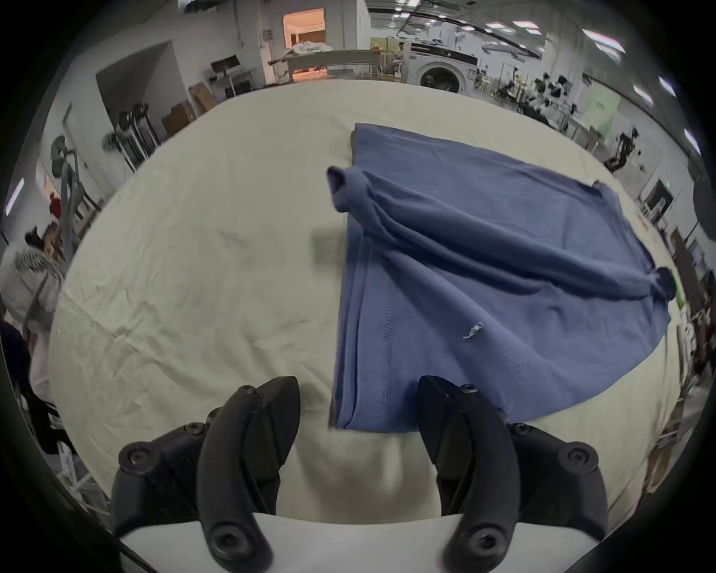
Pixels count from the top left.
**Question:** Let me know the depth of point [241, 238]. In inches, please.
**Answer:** 5.8 in

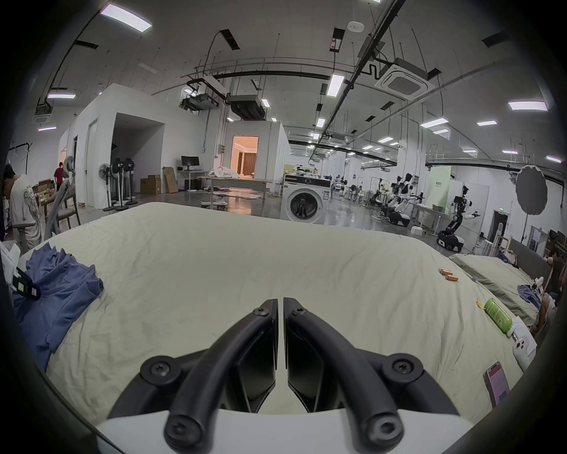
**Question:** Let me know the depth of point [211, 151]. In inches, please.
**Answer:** 226.8 in

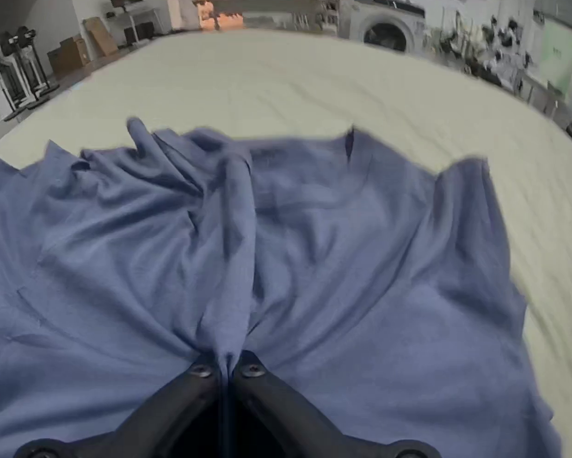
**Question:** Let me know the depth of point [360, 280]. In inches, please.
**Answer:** 6.8 in

